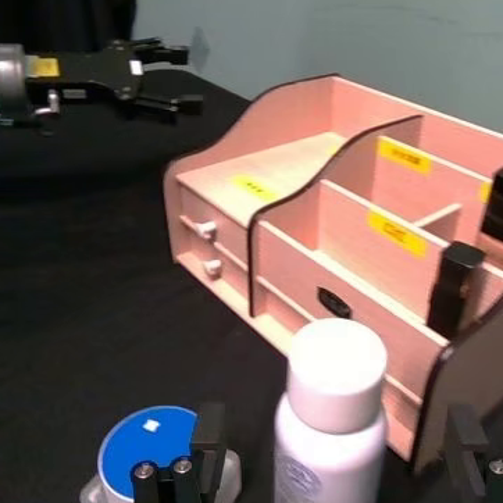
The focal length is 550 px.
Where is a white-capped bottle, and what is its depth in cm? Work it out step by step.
Pixel: (331, 428)
Edge pixels: (275, 427), (385, 430)
Span in the image = √((385 − 275)² + (430 − 427)²) = 110 px
Actual span ≈ 4.1 cm
Depth = focal length × actual span / span in the image = 550 × 4.1 / 110 = 20.5 cm
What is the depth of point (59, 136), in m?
0.708
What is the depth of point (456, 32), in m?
0.555
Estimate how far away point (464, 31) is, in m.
0.546
